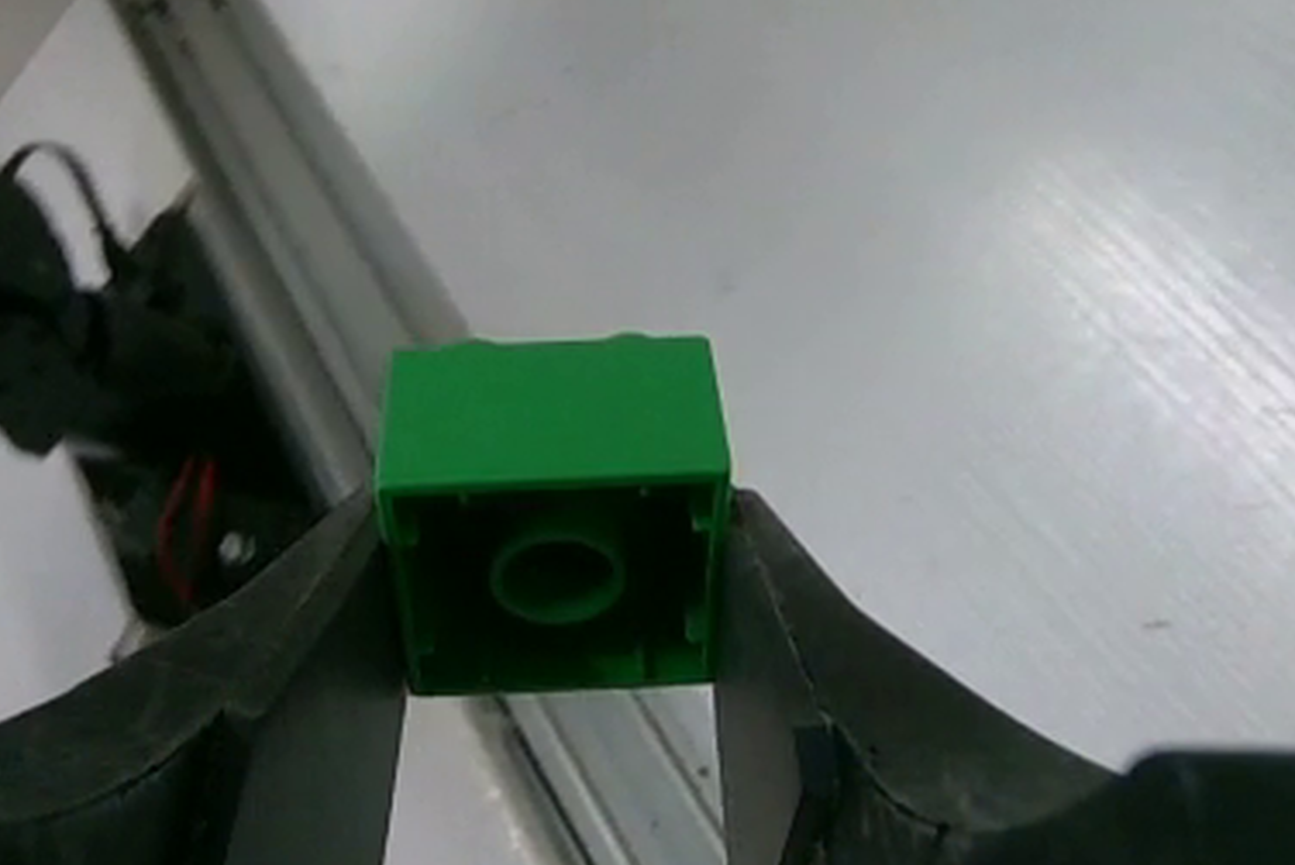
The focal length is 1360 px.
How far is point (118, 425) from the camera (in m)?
0.507
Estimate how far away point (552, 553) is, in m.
0.132
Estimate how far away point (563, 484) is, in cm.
11.9
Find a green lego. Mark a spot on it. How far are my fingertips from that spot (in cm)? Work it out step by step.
Where the fingertips would meet: at (562, 516), depth ≈ 14.9 cm
Green lego: at (552, 470), depth ≈ 11.9 cm
Forward = object depth - fingertip depth = 11.9 - 14.9 = -3.0 cm
Right of the fingertips ≈ 0.0 cm
Down from the fingertips ≈ -0.8 cm
Straight-line distance = √(forward² + right² + down²) = √((-3.0)² + 0.0² + (-0.8)²) = 3.1 cm
